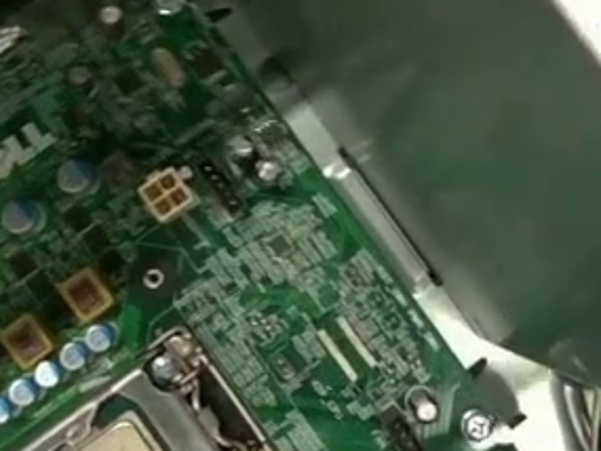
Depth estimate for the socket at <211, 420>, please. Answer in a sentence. It's about 0.206 meters away.
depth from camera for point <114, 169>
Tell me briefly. Depth: 0.207 meters.
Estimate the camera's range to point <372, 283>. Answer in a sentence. The camera is 0.212 meters from point <372, 283>.
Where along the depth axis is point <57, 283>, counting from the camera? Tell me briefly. Estimated at 0.208 meters.
